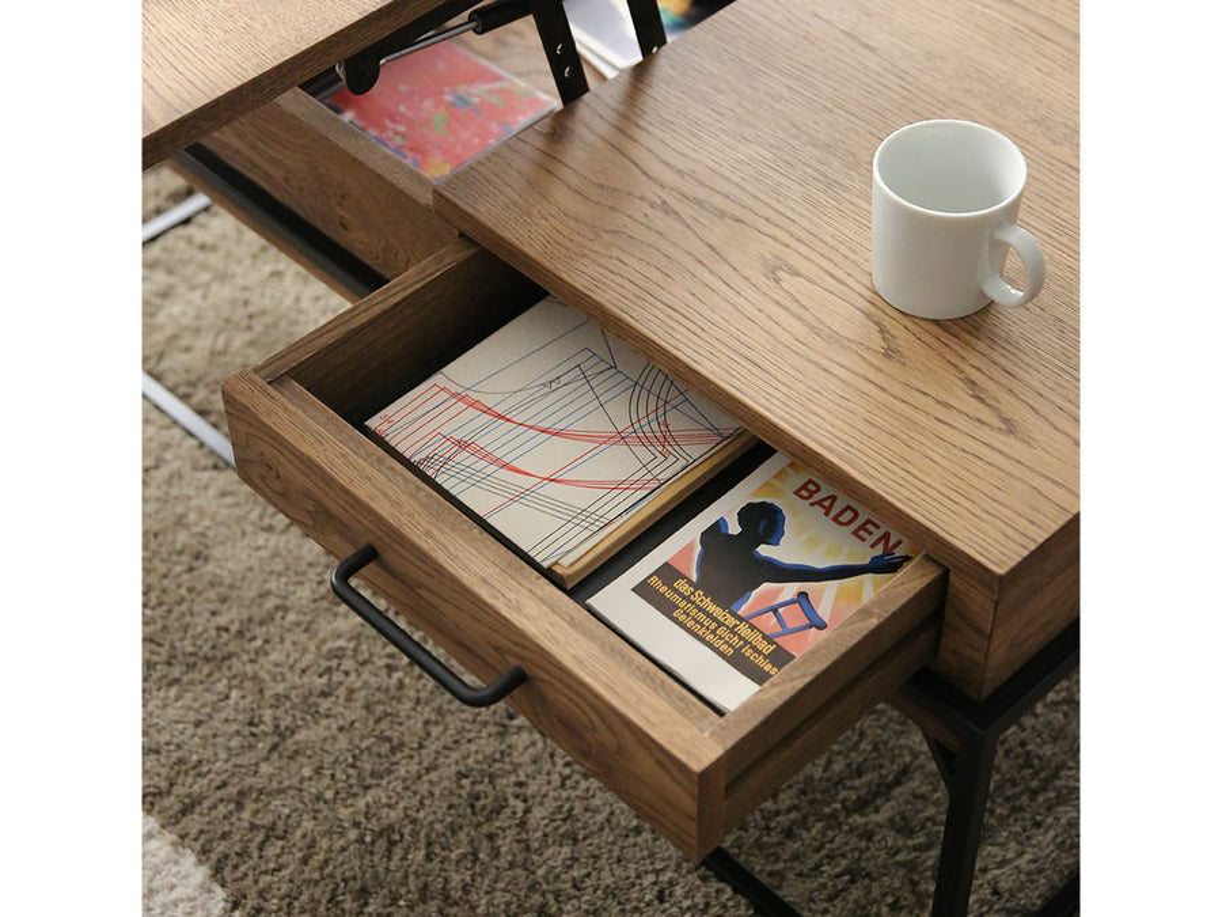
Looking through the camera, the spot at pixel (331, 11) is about 50.0 in away.
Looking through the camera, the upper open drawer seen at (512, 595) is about 47.6 in away.
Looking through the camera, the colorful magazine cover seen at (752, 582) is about 49.8 in away.
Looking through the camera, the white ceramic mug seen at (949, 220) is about 48.7 in away.
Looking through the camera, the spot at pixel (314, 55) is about 49.5 in away.
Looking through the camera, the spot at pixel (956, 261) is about 49.5 in away.
